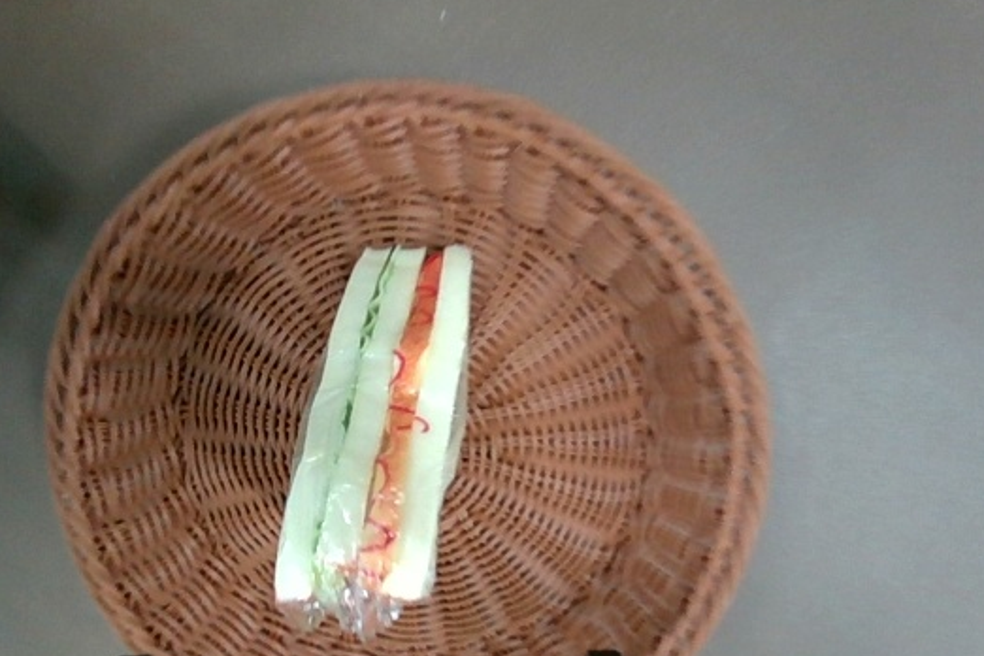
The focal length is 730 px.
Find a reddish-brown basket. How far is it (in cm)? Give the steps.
Location: (656, 351)
Edges: (87, 586), (723, 278)
Size in pixels = √((723 − 87)² + (586 − 278)²) = 707 px
Physical size ≈ 29.2 cm
Distance from the camera = focal length × physical size ÷ size in pixels = 730 × 29.2 ÷ 707 = 30.1 cm
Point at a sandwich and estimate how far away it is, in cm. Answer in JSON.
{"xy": [377, 438], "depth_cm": 24.7}
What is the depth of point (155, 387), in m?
0.327
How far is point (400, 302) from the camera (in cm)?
28.0
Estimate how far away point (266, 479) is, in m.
0.343
